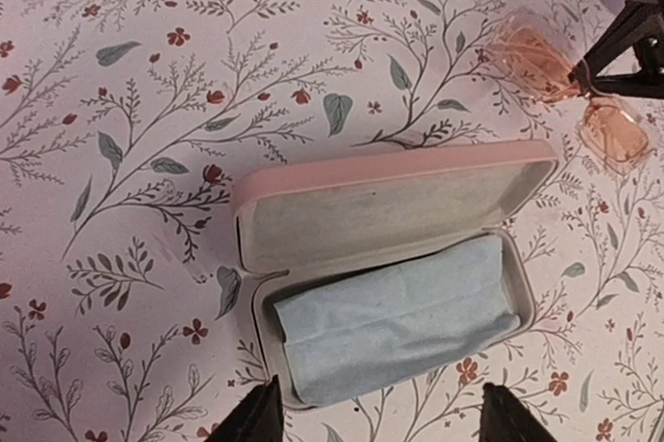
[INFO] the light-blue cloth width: 2.3 inches
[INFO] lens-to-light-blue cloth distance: 8.1 inches
